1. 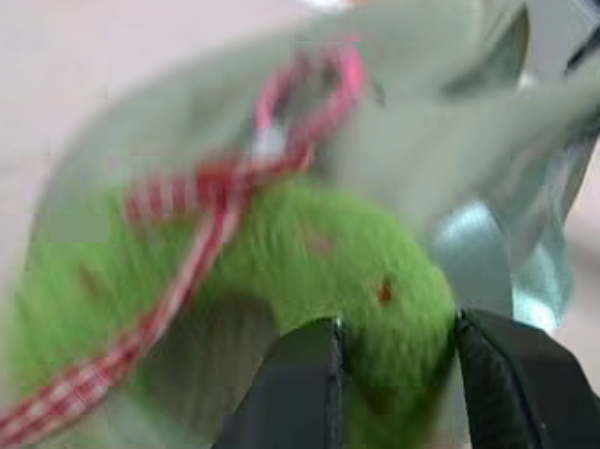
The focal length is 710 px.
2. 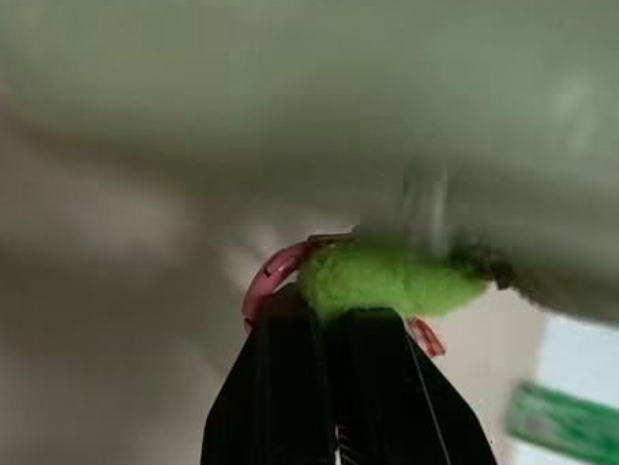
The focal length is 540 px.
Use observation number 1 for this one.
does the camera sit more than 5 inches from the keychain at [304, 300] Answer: No
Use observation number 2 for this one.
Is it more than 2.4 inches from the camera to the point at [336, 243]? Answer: Yes
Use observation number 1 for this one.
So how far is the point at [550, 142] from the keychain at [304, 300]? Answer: My estimate is 3.3 inches.
